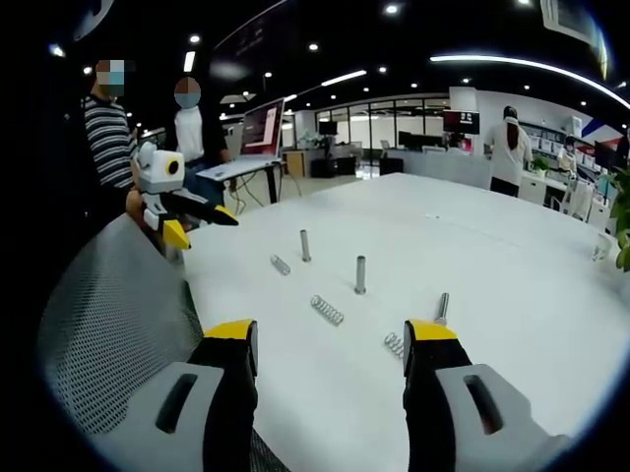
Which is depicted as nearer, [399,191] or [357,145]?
[399,191]

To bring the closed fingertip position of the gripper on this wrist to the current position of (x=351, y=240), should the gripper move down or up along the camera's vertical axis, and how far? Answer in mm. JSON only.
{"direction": "up", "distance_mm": 44}

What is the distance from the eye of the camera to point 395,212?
59.2 cm

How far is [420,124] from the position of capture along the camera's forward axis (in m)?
4.224

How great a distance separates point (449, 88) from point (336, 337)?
518.6 centimetres

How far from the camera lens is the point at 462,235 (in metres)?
0.428

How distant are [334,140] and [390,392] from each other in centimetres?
527.1

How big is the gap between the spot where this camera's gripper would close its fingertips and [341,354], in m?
0.106

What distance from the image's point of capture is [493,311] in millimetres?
208

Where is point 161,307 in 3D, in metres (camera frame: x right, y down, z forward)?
(-0.232, 0.109, 0.220)

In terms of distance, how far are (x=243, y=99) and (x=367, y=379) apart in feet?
19.044

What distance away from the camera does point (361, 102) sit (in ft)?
15.252

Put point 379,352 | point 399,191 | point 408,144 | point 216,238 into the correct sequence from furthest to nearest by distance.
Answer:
point 408,144
point 399,191
point 216,238
point 379,352

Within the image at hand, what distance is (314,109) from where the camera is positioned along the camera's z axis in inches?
192.38

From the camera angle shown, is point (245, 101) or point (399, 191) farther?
point (245, 101)

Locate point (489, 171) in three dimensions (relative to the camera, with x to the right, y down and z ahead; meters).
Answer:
(0.954, -0.346, 0.871)

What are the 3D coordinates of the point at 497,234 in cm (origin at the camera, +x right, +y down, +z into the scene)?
(46.7, 0.7, 41.2)

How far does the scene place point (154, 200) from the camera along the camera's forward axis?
9.25 inches

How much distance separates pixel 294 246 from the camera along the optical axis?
442 mm

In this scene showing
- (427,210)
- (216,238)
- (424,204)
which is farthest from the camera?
(424,204)

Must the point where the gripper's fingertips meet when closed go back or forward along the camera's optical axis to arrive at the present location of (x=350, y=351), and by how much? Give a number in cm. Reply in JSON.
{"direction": "forward", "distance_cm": 7.8}

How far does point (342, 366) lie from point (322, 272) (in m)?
0.179

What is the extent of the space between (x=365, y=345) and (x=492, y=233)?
47.1 cm

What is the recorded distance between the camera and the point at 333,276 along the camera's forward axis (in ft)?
1.102

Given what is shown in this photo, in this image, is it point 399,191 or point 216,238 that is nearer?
point 216,238

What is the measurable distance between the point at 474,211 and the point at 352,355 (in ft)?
2.126

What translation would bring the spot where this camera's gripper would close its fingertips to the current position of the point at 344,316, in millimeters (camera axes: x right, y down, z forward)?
(24, 48, 130)
